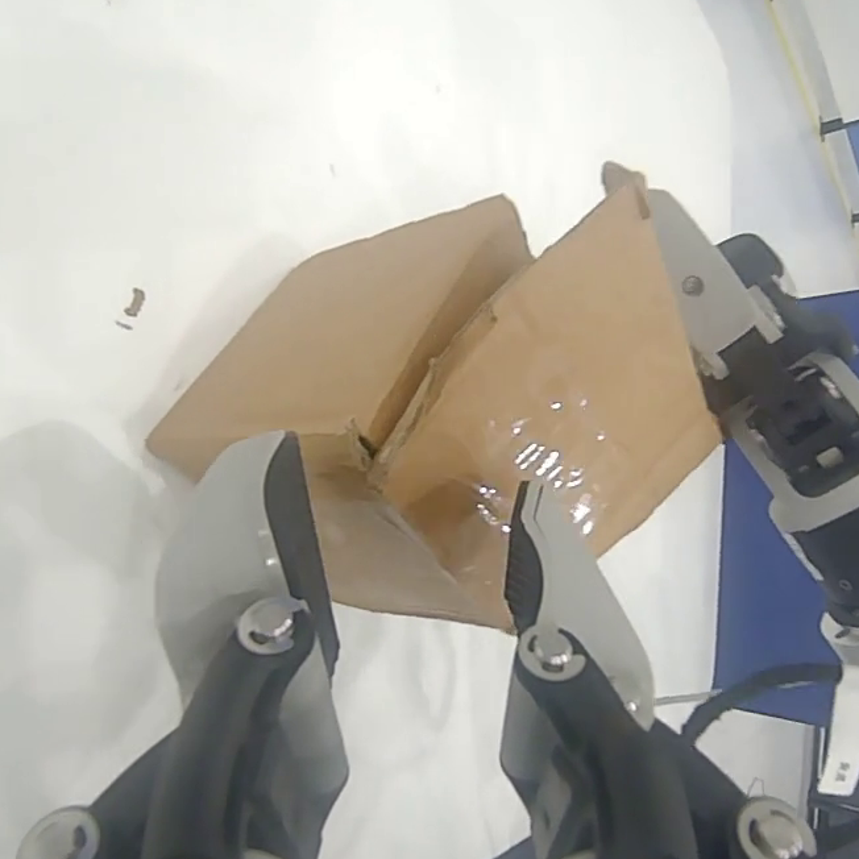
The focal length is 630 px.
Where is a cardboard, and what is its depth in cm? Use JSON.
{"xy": [432, 364], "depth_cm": 13.7}
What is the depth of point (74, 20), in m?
0.149
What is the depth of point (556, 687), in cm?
8.6
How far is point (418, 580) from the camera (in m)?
0.152
